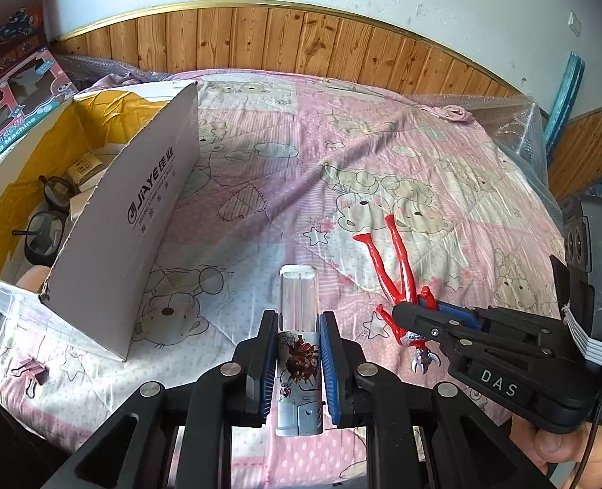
The distance between the lens and the spot at [330, 114] is 51.7 cm.
The camera sees the spot at [463, 60] at a depth of 55.6 cm.
Looking through the camera, the spot at [397, 396] is about 6.4 cm away.
